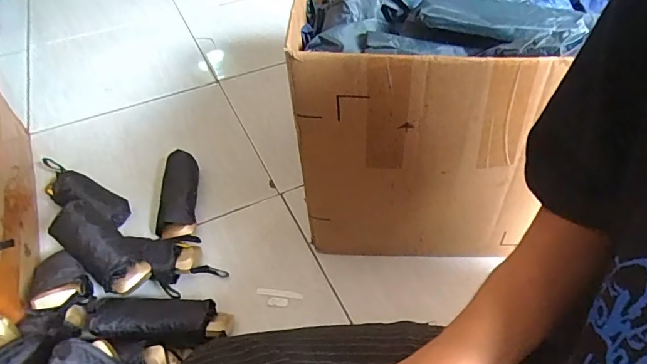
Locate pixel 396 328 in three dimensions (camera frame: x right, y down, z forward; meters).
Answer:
(0.081, 0.162, 0.487)

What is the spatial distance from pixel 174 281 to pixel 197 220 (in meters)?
0.116

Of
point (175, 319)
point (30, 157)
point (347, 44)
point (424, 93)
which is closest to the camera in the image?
point (424, 93)

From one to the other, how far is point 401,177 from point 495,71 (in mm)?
175

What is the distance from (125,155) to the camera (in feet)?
2.789

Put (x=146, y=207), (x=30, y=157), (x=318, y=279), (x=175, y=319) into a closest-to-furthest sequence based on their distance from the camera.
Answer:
1. (x=175, y=319)
2. (x=318, y=279)
3. (x=146, y=207)
4. (x=30, y=157)

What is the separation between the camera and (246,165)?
82.6 cm

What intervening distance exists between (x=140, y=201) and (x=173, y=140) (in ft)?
0.482

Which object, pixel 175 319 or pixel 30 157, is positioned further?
pixel 30 157

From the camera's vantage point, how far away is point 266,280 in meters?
0.654

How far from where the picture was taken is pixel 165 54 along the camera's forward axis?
110.0cm

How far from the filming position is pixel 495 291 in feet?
0.953

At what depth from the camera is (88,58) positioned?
42.03 inches

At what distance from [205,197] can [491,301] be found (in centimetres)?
56.6

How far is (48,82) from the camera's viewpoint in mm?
1009

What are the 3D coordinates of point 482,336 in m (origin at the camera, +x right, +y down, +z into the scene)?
(0.093, 0.091, 0.256)

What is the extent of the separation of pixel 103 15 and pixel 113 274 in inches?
35.90

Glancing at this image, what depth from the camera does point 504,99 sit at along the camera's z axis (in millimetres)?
437

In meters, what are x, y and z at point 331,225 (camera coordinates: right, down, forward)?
(0.012, 0.062, 0.628)

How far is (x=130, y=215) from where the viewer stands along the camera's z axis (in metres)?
0.736

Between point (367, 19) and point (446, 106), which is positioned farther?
point (367, 19)

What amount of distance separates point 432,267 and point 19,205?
65.7cm

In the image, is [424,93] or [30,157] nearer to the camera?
[424,93]
